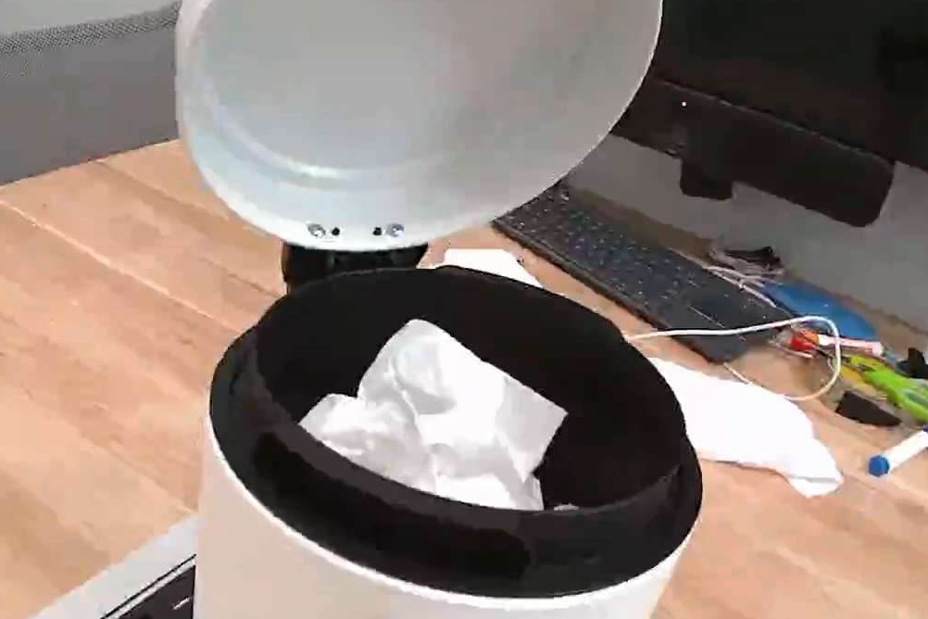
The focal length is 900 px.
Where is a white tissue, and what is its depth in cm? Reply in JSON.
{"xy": [435, 420], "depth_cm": 32.6}
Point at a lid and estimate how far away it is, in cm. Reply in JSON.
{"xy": [420, 24], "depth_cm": 33.4}
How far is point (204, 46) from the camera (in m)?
0.288
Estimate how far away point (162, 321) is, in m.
0.771
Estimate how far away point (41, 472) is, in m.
0.588
